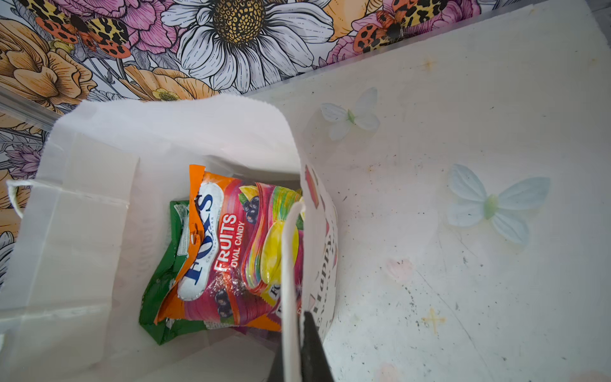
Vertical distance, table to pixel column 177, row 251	189 millimetres
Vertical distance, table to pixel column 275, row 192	174 millimetres
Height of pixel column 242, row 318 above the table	175 millimetres
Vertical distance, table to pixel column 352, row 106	0 millimetres
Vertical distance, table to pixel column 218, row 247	193 millimetres
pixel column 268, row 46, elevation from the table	64 millimetres
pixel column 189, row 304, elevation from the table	193 millimetres
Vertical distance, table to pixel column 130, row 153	240 millimetres
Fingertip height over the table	238 millimetres
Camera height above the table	337 millimetres
